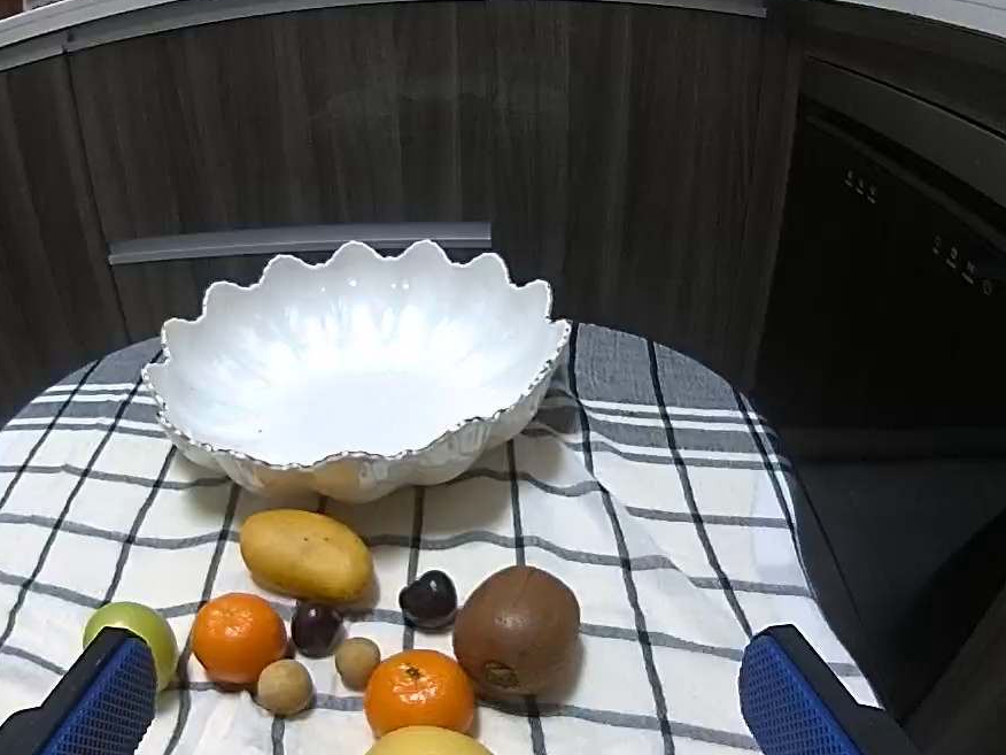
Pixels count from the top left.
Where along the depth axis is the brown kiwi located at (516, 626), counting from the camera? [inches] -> 11.5 inches
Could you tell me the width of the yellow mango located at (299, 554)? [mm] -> 46 millimeters
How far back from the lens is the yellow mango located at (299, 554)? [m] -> 0.354 meters
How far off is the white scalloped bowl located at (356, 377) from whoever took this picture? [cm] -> 53.3 centimeters
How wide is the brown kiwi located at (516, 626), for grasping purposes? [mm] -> 55 millimeters
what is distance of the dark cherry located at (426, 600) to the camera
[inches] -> 13.5 inches
